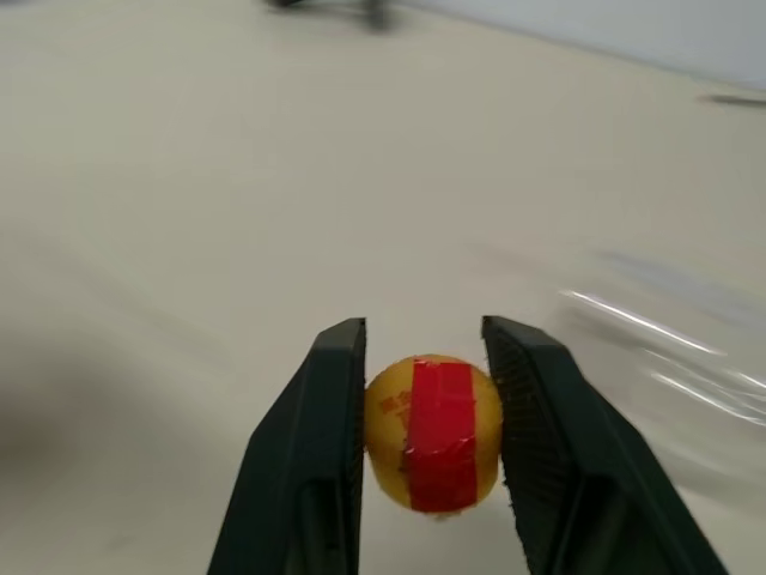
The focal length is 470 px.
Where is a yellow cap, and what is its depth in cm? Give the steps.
Position in the image: (431, 433)
Opposite edges: (433, 355), (433, 514)
Span in pixels = 514 - 355 = 159 px
True span ≈ 2.6 cm
Depth = focal length × true span / span in pixels = 470 × 2.6 / 159 = 7.7 cm
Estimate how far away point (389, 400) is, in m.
0.080
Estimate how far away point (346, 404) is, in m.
0.065
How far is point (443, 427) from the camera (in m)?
0.076
